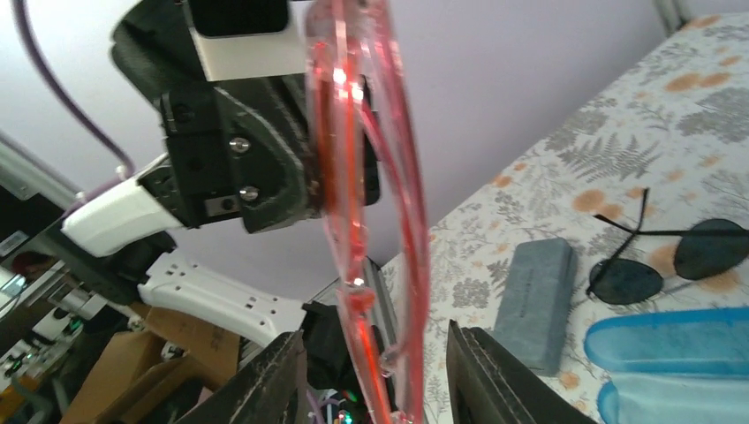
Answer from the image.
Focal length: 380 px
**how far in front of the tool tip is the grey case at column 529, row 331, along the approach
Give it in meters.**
0.238 meters

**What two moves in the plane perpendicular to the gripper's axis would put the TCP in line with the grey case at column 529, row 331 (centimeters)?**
15.2 centimeters right and 20.8 centimeters down

